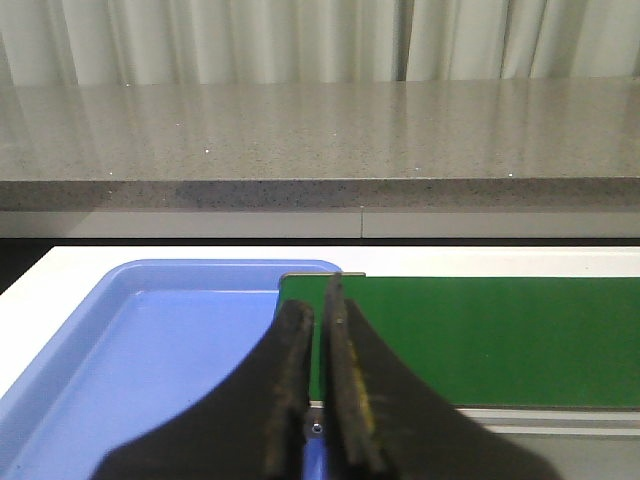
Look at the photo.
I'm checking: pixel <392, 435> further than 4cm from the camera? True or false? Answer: true
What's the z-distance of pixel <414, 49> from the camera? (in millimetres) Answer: 1113mm
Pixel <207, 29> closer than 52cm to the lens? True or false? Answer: false
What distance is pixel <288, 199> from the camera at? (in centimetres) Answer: 61.2cm
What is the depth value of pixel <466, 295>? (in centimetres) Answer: 41.4cm
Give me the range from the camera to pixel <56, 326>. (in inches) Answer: 19.6in
